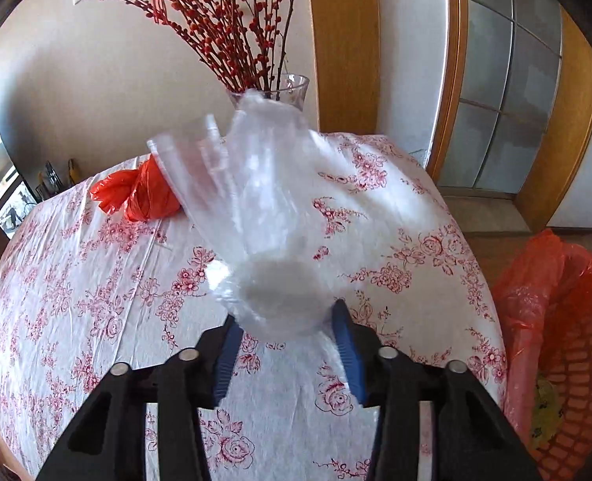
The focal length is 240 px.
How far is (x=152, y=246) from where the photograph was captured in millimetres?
169

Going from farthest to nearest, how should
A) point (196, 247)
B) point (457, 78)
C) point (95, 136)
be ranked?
point (95, 136) → point (457, 78) → point (196, 247)

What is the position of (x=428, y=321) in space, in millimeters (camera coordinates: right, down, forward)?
(78, 47, 121)

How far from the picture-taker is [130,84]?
18.91 inches

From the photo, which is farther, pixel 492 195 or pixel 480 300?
pixel 492 195

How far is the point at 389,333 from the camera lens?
12.0cm

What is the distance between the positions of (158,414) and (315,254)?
0.417 ft

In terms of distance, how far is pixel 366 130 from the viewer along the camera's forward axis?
61.4 cm

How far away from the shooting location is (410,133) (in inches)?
24.71

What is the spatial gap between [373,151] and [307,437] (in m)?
0.214

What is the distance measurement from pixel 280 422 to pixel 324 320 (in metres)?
0.057

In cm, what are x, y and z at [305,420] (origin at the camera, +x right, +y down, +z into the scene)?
(0.5, 8.7, 9.4)

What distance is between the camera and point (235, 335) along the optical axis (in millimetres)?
96

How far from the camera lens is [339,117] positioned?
59.2 centimetres

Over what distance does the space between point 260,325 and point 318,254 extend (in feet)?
0.224

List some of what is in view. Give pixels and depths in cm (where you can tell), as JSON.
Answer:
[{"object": "crumpled clear plastic bag", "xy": [258, 211]}, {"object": "bin", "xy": [561, 365]}, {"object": "tablecloth", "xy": [93, 306], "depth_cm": 13.6}]

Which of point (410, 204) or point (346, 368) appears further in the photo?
point (410, 204)

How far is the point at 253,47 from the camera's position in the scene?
0.280 m
